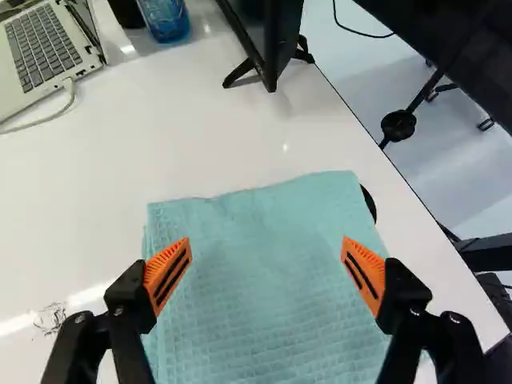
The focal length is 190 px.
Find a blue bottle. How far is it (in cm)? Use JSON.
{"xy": [164, 18], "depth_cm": 30.3}
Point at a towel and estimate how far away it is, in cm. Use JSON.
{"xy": [269, 280], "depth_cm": 18.9}
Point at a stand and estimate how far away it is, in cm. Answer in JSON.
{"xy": [269, 41], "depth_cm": 18.7}
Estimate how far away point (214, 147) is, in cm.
25.6
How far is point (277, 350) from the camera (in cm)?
16.8
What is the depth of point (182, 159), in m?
0.249
